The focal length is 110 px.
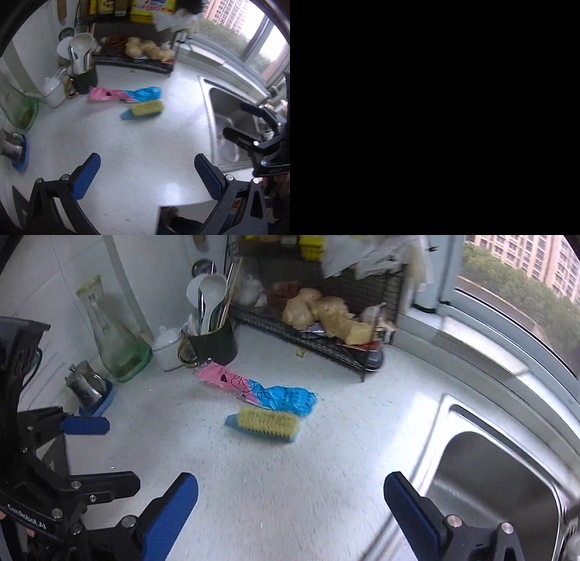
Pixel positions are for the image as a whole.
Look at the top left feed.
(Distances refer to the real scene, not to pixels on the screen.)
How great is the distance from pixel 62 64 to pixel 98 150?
0.367 m

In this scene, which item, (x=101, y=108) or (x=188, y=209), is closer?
(x=188, y=209)

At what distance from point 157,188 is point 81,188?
0.195 m

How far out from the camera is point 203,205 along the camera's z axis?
0.647 feet

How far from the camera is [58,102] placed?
0.866 feet

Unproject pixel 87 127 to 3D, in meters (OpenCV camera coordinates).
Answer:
(-0.159, 0.016, 0.268)

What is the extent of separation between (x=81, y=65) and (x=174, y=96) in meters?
0.292

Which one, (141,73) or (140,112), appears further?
(141,73)

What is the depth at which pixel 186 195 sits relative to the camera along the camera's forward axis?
0.210m

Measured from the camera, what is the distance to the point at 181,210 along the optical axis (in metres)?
0.192

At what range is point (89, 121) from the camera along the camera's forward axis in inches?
10.88

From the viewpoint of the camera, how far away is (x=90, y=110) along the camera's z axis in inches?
11.48

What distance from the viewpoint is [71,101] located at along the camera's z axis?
11.63 inches

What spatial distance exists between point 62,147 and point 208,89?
21.50 inches

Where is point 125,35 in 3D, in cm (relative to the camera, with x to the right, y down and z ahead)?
(-7.3, -30.9, 30.5)

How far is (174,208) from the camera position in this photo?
0.194 metres
